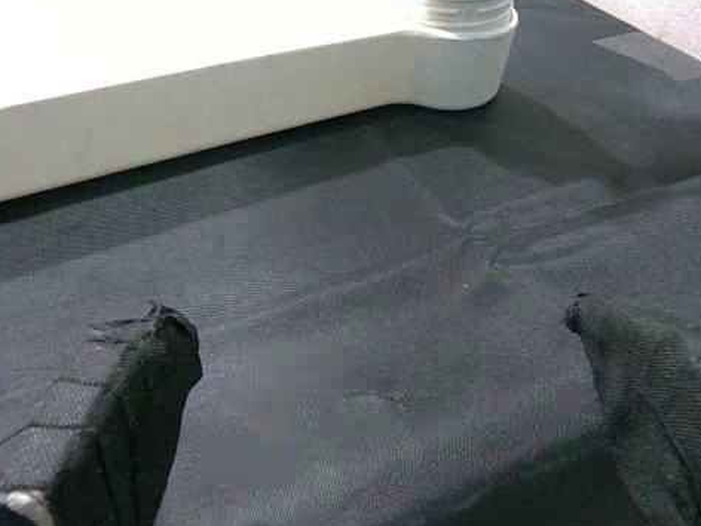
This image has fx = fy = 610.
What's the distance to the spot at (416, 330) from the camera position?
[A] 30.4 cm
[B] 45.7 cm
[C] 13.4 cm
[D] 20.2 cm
D
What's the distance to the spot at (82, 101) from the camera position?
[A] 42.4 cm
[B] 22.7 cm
B
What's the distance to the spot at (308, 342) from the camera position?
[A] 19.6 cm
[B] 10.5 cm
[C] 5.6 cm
A
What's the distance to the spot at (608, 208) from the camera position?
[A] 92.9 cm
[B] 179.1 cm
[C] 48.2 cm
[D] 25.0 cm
D
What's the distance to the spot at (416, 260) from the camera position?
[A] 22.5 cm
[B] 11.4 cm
A
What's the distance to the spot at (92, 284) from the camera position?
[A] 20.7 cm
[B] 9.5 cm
A
